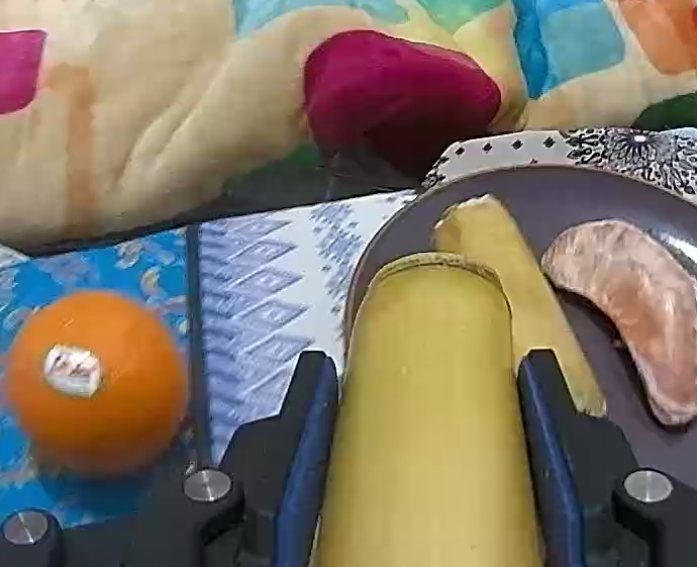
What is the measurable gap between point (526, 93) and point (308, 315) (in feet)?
1.086

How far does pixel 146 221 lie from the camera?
1.420 ft

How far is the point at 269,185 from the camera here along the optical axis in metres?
0.447

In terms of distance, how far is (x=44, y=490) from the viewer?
0.203 m

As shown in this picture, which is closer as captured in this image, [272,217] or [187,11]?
[272,217]

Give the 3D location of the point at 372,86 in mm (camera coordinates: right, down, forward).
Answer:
(15, -133, 407)

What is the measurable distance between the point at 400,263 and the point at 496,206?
0.117 m

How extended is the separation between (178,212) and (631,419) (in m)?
0.336

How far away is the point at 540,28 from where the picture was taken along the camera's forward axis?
514 mm

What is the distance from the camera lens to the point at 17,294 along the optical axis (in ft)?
0.848

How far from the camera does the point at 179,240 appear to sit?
0.288 metres

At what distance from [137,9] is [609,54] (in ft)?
1.371

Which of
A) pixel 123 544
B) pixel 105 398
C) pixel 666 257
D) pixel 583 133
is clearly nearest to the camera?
pixel 123 544

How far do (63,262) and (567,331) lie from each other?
22.3 cm

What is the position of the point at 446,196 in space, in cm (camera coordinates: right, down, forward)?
(4.4, -3.9, 27.7)

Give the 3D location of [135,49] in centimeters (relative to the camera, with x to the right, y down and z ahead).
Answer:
(-17.2, -17.7, 44.3)

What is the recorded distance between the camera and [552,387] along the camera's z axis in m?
0.104

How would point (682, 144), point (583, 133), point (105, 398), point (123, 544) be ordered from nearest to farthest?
point (123, 544) → point (105, 398) → point (682, 144) → point (583, 133)

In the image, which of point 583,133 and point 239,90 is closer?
point 583,133

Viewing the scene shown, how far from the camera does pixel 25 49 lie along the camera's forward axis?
0.437m

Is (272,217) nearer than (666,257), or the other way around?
(666,257)

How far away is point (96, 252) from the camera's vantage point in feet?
0.917

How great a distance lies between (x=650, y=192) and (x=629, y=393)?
111 millimetres
